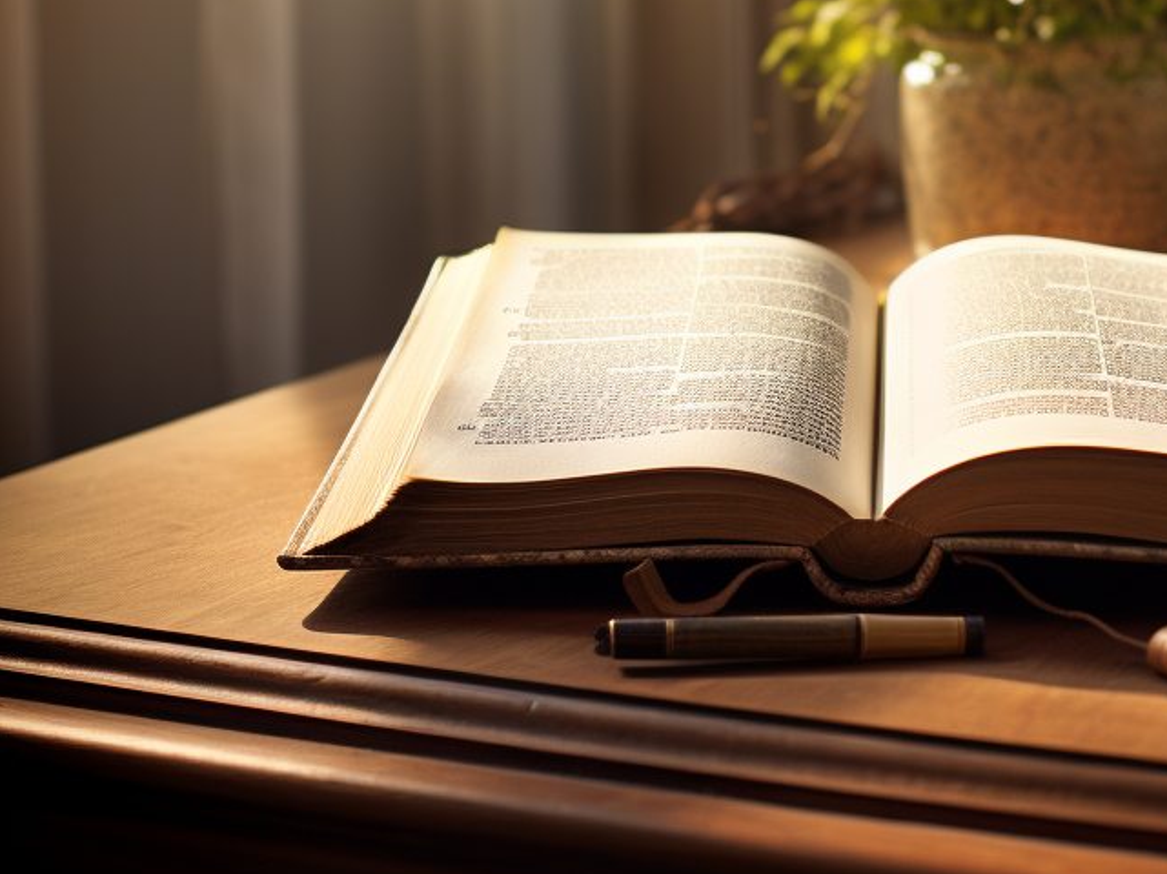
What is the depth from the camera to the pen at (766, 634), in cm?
60.5
